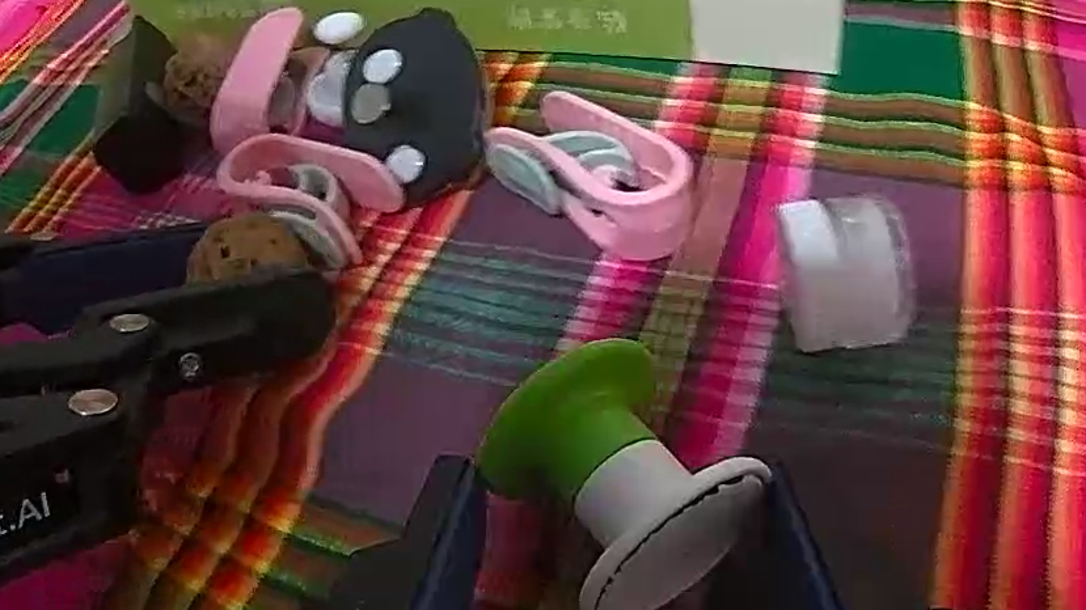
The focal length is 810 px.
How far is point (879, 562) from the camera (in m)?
0.086
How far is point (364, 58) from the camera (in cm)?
18.6
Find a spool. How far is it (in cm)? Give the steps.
Pixel: (566, 435)
Endpoints: (549, 364), (700, 579)
Apparent size = √((700 − 549)² + (579 − 364)²) = 263 px
Physical size ≈ 3.8 cm
Distance from the camera = focal length × physical size ÷ apparent size = 810 × 3.8 ÷ 263 = 11.7 cm
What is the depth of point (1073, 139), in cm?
17.3
